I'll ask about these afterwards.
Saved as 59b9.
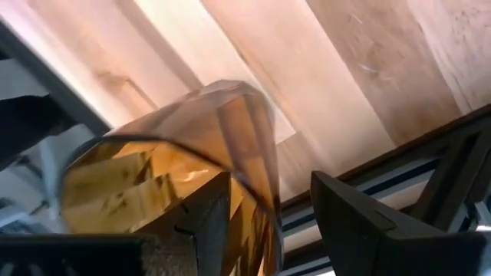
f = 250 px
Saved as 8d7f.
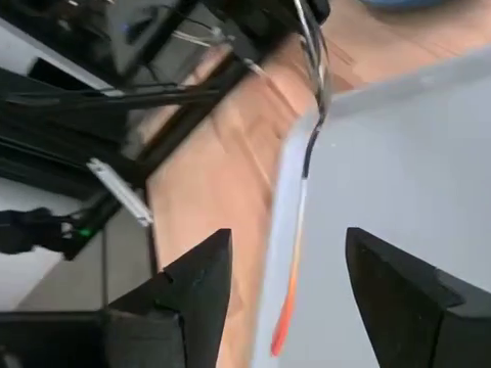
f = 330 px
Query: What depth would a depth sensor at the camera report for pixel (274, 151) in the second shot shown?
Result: ~46.0 cm.
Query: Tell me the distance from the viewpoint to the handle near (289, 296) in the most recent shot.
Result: ~35.0 cm.
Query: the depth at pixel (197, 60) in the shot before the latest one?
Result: ~17.7 cm.
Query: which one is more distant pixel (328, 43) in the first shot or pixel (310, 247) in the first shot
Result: Pixel (310, 247) in the first shot.
